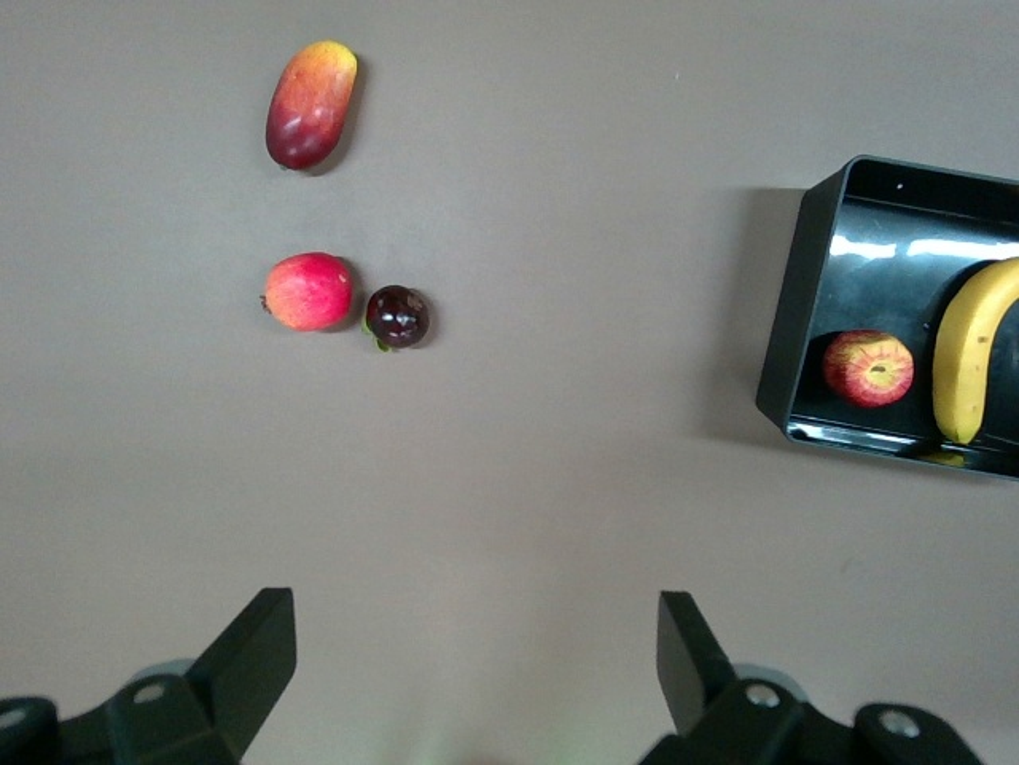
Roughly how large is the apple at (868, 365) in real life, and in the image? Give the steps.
Physical size ≈ 7.2 cm
Edge pixels: (868, 329), (868, 407)
Apparent size = 407 − 329 = 78 px
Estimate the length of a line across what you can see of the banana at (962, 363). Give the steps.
Physical size ≈ 16.4 cm
Edge pixels: (943, 432), (992, 263)
Apparent size = √((992 − 943)² + (432 − 263)²) = 176 px
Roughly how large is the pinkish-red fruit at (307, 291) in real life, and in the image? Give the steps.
Physical size ≈ 7.7 cm
Edge pixels: (266, 291), (352, 291)
Apparent size = 352 − 266 = 86 px
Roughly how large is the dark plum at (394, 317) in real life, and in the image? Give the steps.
Physical size ≈ 6.0 cm
Edge pixels: (365, 317), (429, 317)
Apparent size = 429 − 365 = 64 px
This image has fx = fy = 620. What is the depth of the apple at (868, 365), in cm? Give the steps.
Distance = focal length × physical size / apparent size = 620 × 7.2 / 78 = 57.2 cm
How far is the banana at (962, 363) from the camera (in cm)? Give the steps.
Distance = focal length × physical size / apparent size = 620 × 16.4 / 176 = 57.8 cm
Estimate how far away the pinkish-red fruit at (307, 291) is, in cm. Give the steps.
Distance = focal length × physical size / apparent size = 620 × 7.7 / 86 = 55.5 cm
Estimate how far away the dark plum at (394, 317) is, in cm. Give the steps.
Distance = focal length × physical size / apparent size = 620 × 6.0 / 64 = 58.1 cm
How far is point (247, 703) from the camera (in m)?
0.125
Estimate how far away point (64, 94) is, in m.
0.607
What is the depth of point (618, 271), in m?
0.613
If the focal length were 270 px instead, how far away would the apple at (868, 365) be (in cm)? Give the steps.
Distance = focal length × physical size / apparent size = 270 × 7.2 / 78 = 24.9 cm
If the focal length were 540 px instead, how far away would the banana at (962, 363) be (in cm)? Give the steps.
Distance = focal length × physical size / apparent size = 540 × 16.4 / 176 = 50.3 cm
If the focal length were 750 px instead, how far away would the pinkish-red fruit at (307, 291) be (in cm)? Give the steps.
Distance = focal length × physical size / apparent size = 750 × 7.7 / 86 = 67.2 cm
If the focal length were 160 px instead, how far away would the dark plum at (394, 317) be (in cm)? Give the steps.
Distance = focal length × physical size / apparent size = 160 × 6.0 / 64 = 15.0 cm
